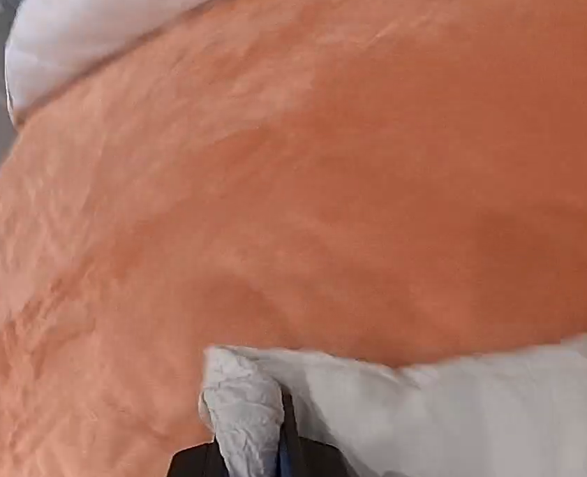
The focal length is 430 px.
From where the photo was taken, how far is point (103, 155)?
0.379m

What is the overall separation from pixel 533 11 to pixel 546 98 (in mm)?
102

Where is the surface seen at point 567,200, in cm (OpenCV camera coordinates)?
(11.1, -1.9, 14.9)

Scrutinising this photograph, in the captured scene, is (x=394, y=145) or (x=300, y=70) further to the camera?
(x=300, y=70)

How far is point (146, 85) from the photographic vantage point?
446 mm

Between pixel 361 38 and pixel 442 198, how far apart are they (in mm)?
173

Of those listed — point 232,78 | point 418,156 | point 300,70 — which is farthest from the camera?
point 232,78

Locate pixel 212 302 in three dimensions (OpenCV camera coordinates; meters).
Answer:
(-0.039, 0.030, 0.201)

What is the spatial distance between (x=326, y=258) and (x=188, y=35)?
431 mm

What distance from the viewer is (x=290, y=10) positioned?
38.6 centimetres

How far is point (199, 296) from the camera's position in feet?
0.681

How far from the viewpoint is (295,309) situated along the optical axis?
178 millimetres

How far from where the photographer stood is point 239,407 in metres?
0.107

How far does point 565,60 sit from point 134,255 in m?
0.285

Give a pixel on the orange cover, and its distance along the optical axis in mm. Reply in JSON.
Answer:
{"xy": [398, 157], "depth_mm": 204}

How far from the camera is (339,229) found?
0.193m

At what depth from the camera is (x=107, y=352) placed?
0.214m

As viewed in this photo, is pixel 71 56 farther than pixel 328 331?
Yes
